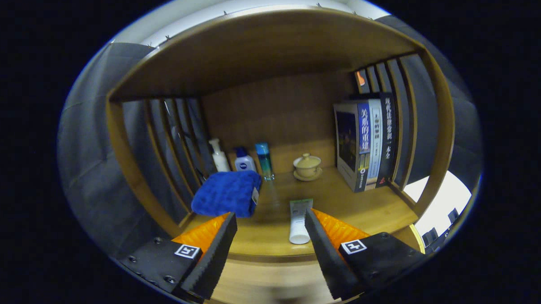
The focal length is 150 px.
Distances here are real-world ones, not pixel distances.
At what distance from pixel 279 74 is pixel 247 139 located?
27.5cm

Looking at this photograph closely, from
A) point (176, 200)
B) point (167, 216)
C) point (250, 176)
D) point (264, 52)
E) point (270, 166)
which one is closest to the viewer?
point (264, 52)

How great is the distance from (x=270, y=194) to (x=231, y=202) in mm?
132

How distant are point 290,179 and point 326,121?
0.841 ft

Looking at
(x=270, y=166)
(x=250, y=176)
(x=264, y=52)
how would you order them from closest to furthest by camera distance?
(x=264, y=52) < (x=250, y=176) < (x=270, y=166)

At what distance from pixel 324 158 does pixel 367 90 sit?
0.31 metres

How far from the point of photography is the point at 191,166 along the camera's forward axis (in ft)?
1.30

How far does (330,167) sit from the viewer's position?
1.641 ft

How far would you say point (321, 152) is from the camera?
0.49 meters

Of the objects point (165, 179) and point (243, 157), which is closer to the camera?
point (165, 179)

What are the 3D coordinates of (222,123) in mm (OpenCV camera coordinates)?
(-172, -119, 503)

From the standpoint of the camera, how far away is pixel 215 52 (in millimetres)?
166

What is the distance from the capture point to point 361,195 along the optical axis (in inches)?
12.19

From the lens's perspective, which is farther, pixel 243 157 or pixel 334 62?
pixel 243 157

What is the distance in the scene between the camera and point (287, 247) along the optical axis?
8.61 inches

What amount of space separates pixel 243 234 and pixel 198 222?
5.63 inches

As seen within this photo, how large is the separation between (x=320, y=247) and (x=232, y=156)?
504 millimetres

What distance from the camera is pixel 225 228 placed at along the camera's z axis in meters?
0.10

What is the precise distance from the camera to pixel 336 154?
47.6 centimetres

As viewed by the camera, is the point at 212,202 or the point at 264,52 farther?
the point at 212,202

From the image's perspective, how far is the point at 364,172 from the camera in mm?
291

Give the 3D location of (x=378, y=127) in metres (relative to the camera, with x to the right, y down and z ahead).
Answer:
(0.232, -0.062, 0.250)

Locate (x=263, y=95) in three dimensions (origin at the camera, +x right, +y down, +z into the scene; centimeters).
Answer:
(-2.4, -21.3, 45.2)
